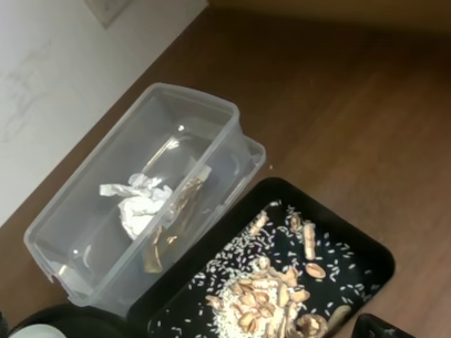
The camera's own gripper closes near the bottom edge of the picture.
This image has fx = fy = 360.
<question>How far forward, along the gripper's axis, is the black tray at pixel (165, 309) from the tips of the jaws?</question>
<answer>Around 298 millimeters.</answer>
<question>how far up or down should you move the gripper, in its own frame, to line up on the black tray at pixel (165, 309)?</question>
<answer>Down by 258 millimeters.</answer>
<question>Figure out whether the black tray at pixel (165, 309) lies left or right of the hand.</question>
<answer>Left.</answer>
